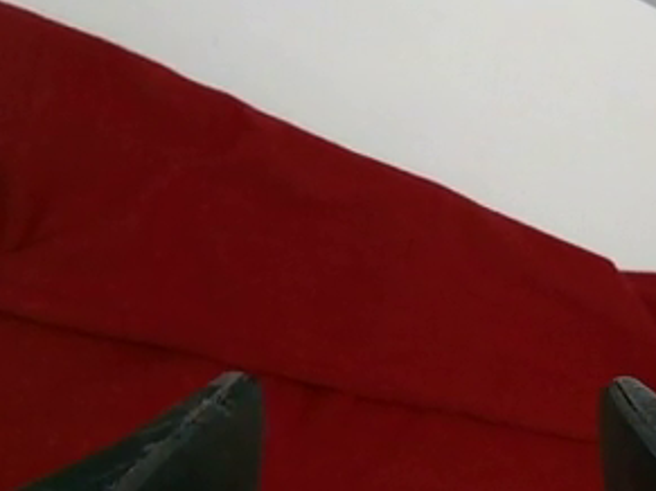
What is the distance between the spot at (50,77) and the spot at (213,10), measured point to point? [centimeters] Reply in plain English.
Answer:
Approximately 8.5 cm.
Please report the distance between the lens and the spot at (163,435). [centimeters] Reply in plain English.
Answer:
I'd say 11.5 cm.
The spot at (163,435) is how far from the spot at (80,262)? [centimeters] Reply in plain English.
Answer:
It's about 26.4 cm.
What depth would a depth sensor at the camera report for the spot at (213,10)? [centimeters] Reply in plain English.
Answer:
It's 42.6 cm away.
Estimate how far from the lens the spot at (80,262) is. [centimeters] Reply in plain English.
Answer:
Close to 36.7 cm.
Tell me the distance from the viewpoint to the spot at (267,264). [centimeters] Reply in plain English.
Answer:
39.5 cm, roughly.
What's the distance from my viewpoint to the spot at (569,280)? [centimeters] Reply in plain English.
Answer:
Its depth is about 45.3 cm.
